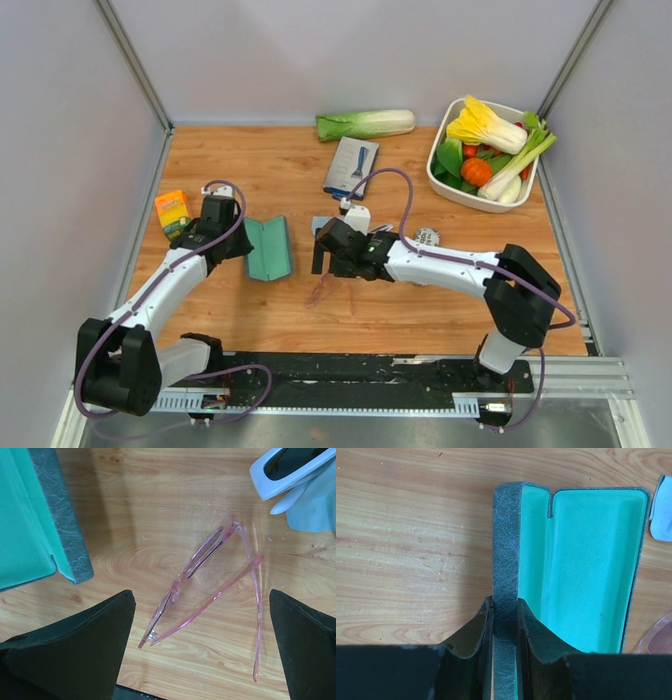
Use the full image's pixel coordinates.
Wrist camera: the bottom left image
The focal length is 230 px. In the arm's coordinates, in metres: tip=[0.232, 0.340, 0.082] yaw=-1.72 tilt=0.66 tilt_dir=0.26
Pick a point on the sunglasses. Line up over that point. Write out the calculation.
Sunglasses: at (178, 584)
Spot straight below the gripper: (218, 569)
Error right in the image ≈ -0.041 m
Error up in the image ≈ -0.018 m
Image right, in the arm's axes = (cos(yaw), sin(yaw)) = (cos(-1.72), sin(-1.72)) = (-0.149, -0.989)
Image up, in the arm's axes = (-sin(yaw), cos(yaw)) = (0.989, -0.149)
Move = error right × image right + error up × image up = -0.041 × (-0.149, -0.989) + (-0.018) × (0.989, -0.149) = (-0.012, 0.043) m
Goal = tip + move = (0.232, 0.340) + (-0.012, 0.043) = (0.220, 0.383) m
Distance to move = √((-0.012)² + 0.043²) = 0.045 m
Lined up already (within 0.02 m)? 0.045 ≥ 0.02, so no
